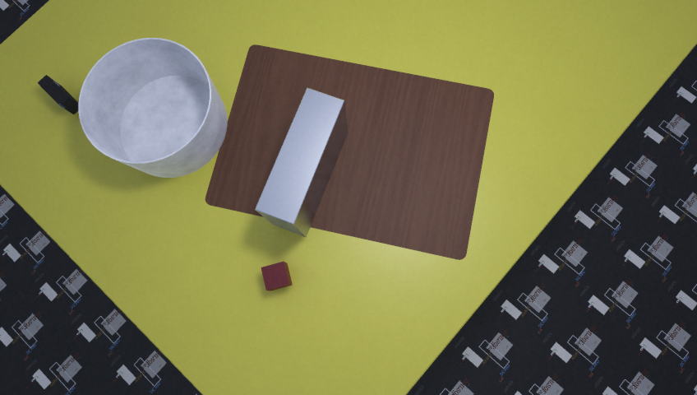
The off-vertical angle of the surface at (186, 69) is 4°.
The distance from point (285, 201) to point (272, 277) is 135 millimetres.
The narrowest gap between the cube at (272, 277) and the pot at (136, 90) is 189 millimetres.
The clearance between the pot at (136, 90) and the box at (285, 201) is 121 millimetres.
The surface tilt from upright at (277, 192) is 90°.
